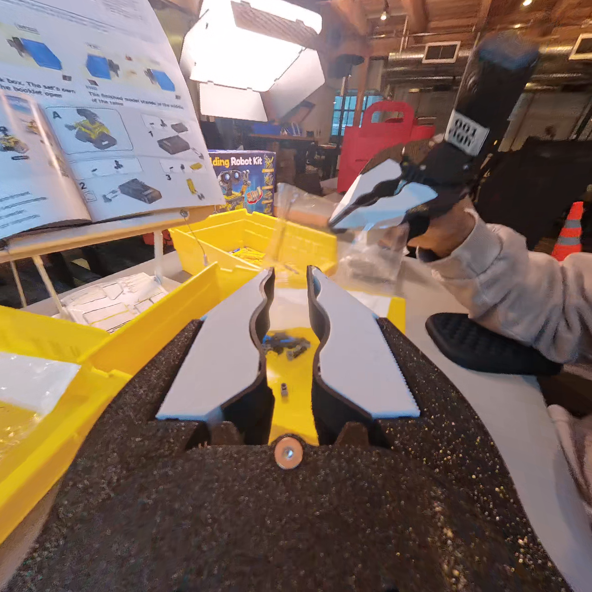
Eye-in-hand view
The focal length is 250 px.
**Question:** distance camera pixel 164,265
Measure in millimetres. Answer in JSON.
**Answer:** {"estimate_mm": 570}

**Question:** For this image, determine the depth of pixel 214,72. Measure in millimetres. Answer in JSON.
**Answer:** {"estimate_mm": 574}

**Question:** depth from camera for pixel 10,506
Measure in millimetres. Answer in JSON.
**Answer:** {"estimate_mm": 172}

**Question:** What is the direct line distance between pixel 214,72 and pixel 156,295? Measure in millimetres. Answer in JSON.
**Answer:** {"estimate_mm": 536}

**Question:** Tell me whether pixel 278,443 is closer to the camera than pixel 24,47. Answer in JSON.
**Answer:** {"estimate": true}

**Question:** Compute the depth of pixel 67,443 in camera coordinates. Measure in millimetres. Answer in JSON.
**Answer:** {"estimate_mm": 204}

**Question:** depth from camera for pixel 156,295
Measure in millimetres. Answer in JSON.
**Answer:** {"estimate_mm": 437}

